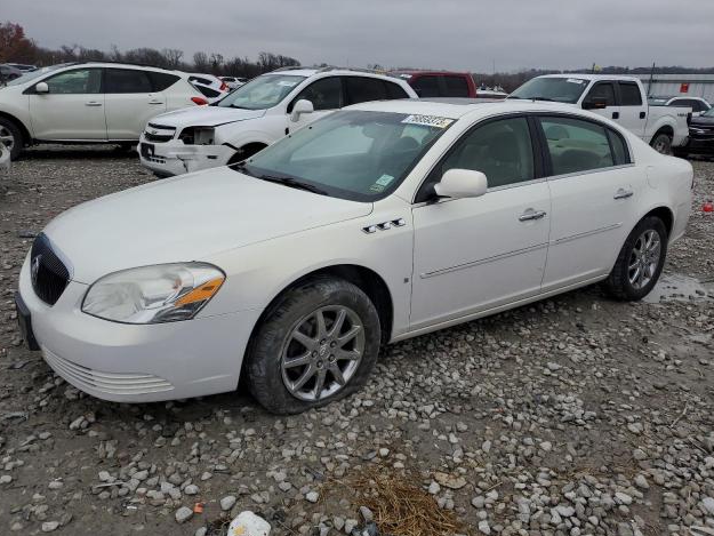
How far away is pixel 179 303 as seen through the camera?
2.60m

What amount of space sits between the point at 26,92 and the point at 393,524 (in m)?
10.0

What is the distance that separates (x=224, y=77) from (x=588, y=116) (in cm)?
3378

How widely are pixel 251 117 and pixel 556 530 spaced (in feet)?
20.6

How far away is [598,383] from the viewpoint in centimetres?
362

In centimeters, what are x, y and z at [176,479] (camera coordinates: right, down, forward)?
(-79, 92, 261)

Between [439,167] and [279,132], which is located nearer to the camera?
[439,167]

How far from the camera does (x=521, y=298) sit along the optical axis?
4.02 meters

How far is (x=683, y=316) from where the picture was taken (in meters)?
4.70

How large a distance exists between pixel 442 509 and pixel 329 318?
1.07m

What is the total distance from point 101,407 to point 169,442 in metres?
0.49

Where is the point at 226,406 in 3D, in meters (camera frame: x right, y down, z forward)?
(-0.68, 0.72, 3.13)

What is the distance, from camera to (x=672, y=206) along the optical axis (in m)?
4.85

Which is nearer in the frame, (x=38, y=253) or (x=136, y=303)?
(x=136, y=303)

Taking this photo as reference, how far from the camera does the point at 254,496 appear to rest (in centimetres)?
253

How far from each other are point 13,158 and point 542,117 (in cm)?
909

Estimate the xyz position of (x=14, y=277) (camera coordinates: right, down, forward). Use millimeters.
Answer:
(-2701, 72, 4714)

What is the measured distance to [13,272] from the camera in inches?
190

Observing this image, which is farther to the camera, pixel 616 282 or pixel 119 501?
pixel 616 282

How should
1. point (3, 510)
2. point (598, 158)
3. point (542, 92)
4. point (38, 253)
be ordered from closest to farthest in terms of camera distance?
point (3, 510) → point (38, 253) → point (598, 158) → point (542, 92)

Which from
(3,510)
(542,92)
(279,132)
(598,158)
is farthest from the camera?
(542,92)

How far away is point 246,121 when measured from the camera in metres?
7.41

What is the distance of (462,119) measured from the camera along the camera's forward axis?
3.66 m
